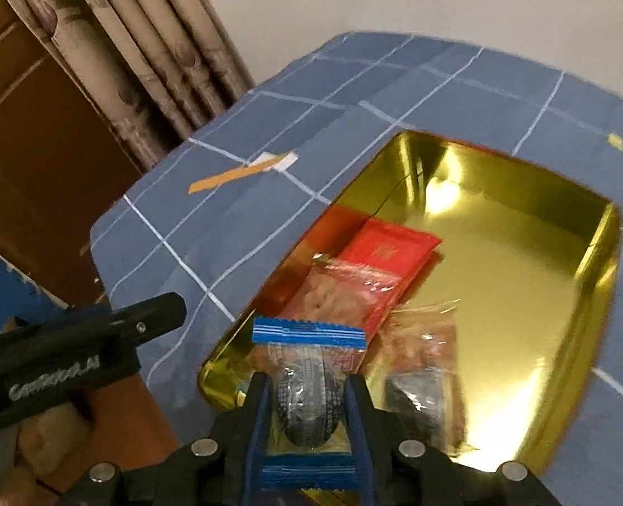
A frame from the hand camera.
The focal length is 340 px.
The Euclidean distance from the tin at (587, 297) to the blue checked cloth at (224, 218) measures 0.297 m.
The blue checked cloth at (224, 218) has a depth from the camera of 0.302 m.
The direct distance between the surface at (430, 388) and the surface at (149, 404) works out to 0.949 m.
